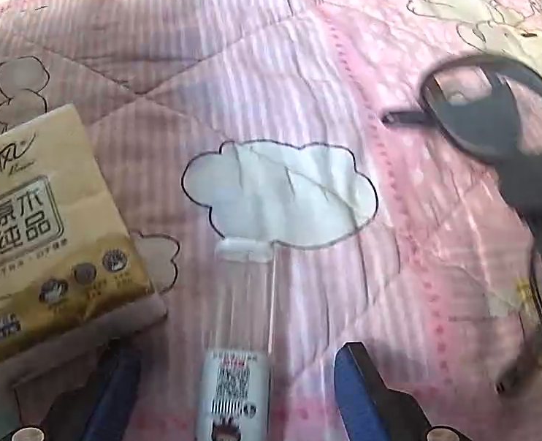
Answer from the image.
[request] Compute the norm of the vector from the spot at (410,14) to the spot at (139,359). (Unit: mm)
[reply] 223 millimetres.
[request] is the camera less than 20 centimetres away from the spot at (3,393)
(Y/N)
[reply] Y.
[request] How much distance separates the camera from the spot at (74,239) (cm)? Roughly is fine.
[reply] 11 centimetres.
